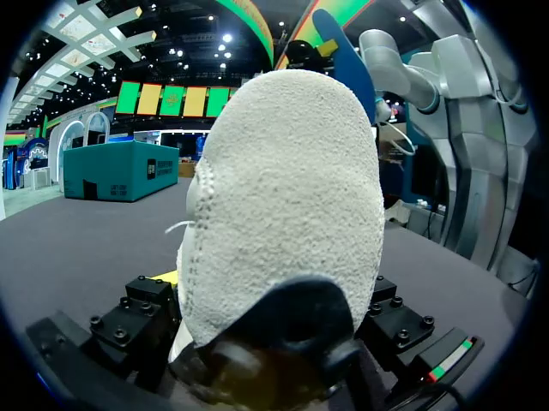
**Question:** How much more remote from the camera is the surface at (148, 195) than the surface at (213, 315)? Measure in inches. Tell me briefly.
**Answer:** Looks like 14.5 inches.

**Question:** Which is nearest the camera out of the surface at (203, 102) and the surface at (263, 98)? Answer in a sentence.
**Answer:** The surface at (263, 98) is closest.

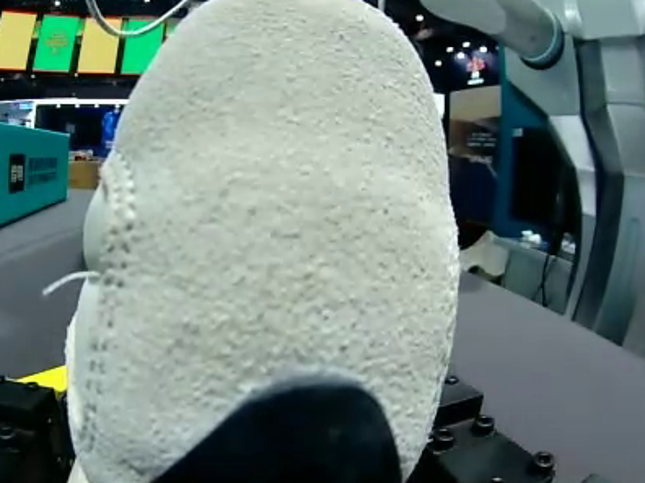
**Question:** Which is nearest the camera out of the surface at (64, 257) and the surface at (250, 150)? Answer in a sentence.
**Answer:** The surface at (250, 150) is closest.

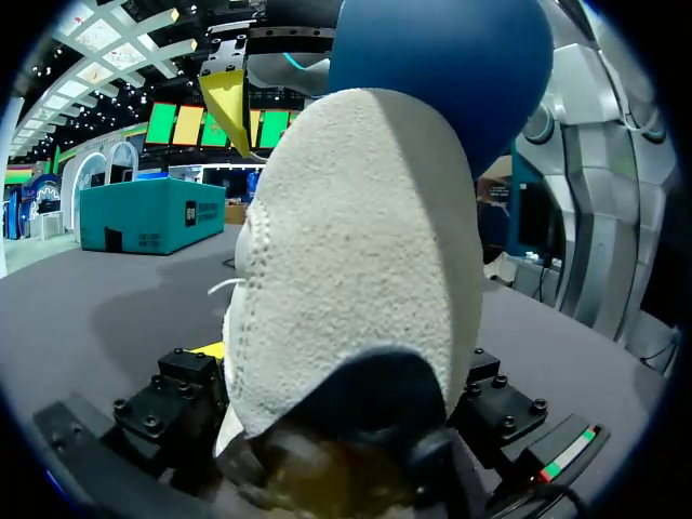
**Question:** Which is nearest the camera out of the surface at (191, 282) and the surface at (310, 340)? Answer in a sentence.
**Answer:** The surface at (310, 340) is closest.

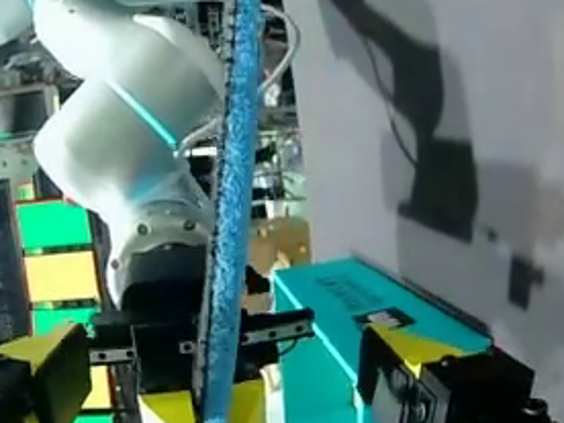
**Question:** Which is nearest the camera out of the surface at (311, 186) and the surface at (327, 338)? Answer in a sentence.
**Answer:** The surface at (327, 338) is closest.

